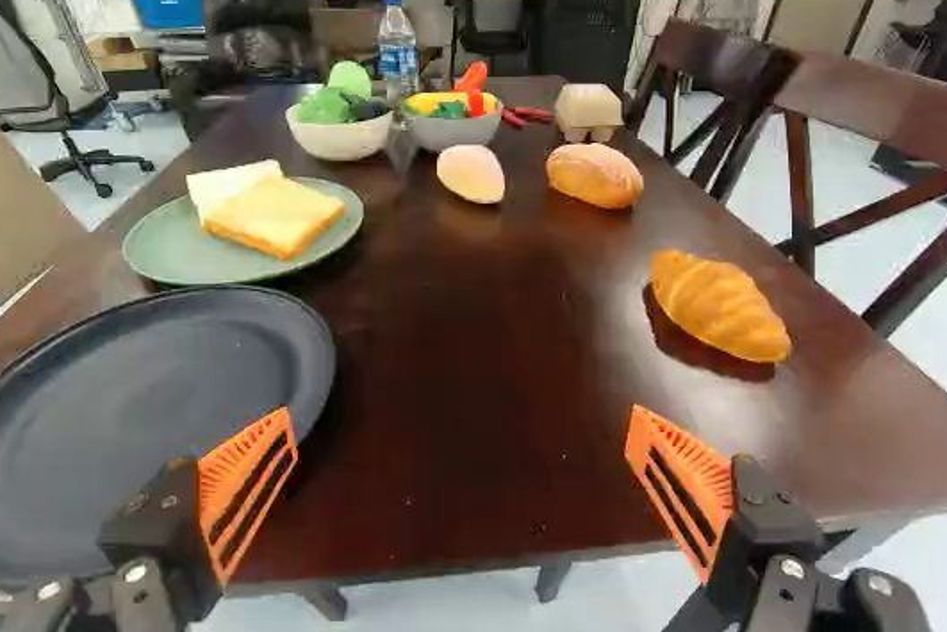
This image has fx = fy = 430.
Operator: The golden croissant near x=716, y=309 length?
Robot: I'd guess 13.9 cm.
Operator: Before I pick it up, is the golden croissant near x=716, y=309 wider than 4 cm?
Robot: yes
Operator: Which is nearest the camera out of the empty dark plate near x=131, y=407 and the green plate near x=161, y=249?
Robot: The empty dark plate is closest.
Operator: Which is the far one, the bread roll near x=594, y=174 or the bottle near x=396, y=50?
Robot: The bottle.
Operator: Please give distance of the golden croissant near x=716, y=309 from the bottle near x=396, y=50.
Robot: Approximately 60.4 cm.
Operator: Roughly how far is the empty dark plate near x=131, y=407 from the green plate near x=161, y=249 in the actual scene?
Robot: 21.5 cm or so.
